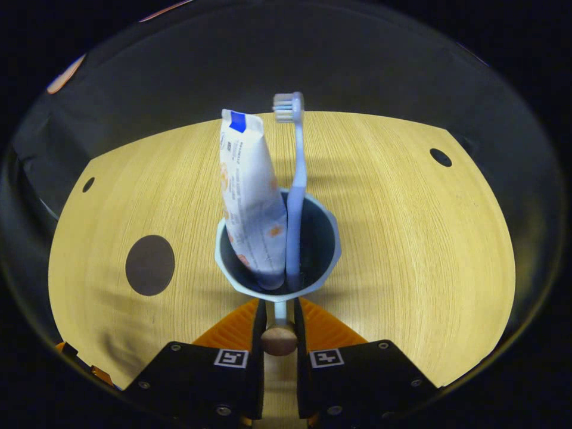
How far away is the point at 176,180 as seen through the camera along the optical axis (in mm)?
319

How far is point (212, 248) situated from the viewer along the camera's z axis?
24.3 centimetres

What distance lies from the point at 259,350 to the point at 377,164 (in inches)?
13.52

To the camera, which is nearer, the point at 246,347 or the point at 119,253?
the point at 246,347

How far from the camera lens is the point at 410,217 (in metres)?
0.248

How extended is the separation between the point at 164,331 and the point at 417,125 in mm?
738

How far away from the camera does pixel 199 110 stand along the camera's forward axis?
38.3cm

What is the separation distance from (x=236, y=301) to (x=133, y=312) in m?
0.181

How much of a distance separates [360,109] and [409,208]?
12.91 inches

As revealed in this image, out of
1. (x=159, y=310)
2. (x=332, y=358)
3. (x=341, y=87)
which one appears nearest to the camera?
(x=332, y=358)

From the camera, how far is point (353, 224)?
251 millimetres

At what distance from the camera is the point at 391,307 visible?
18.8 centimetres

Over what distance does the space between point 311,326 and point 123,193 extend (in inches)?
18.44

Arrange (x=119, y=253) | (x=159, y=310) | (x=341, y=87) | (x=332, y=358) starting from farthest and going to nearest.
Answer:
(x=341, y=87)
(x=119, y=253)
(x=159, y=310)
(x=332, y=358)

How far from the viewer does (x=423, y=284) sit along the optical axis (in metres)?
0.197

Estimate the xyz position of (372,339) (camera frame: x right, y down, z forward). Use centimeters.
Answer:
(11.0, 17.2, 16.8)

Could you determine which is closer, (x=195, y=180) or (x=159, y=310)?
(x=159, y=310)

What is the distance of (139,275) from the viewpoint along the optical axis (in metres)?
0.220

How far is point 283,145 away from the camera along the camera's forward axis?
34.5 cm

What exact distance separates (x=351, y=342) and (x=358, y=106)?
20.50 inches

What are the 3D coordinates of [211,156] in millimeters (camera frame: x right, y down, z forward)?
(-149, -134, 347)

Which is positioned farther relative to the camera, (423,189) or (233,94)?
(233,94)

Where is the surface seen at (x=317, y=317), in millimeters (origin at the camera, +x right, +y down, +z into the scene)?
(22, 78, 110)
